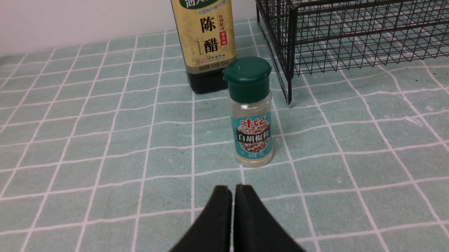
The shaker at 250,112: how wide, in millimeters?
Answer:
Looks like 34 millimeters.
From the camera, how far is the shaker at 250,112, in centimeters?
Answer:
Looks like 25.8 centimeters.
